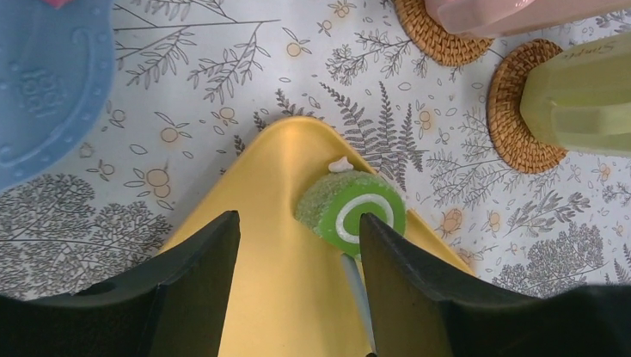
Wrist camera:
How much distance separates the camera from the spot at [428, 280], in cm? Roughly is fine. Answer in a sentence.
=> The range from the camera to the spot at [428, 280] is 8 cm.
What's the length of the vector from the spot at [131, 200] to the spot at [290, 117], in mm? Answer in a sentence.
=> The spot at [290, 117] lies at a distance from the spot at [131, 200] of about 98 mm.
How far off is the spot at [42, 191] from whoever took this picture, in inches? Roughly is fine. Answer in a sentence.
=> In camera coordinates, the spot at [42, 191] has a depth of 7 in.
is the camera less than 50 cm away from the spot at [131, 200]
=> yes
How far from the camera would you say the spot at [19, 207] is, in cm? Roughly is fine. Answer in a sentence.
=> In camera coordinates, the spot at [19, 207] has a depth of 17 cm.
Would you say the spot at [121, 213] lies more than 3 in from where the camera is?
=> yes
